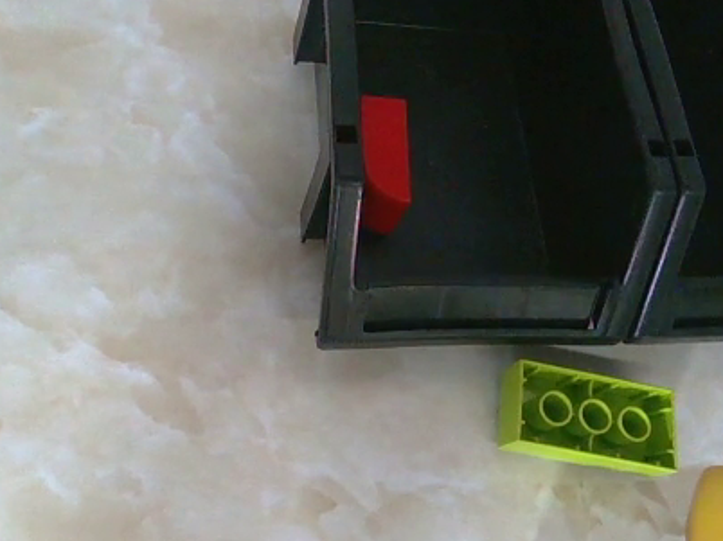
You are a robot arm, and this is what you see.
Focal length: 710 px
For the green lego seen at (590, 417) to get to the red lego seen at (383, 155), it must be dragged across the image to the left.
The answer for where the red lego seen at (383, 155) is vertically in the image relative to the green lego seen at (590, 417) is up.
